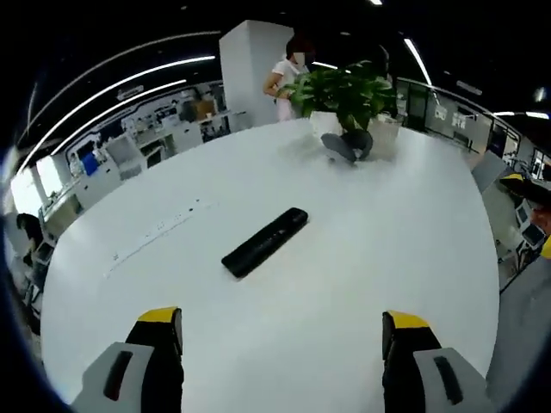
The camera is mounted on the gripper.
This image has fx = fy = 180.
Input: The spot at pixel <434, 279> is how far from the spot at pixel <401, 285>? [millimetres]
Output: about 62 mm
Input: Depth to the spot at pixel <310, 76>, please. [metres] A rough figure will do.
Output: about 0.43 m
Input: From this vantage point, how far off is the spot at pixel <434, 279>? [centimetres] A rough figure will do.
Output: about 19 cm
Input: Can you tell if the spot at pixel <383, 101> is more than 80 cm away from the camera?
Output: no
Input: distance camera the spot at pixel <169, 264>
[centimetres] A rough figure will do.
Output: about 24 cm
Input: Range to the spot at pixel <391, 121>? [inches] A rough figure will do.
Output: about 17 in
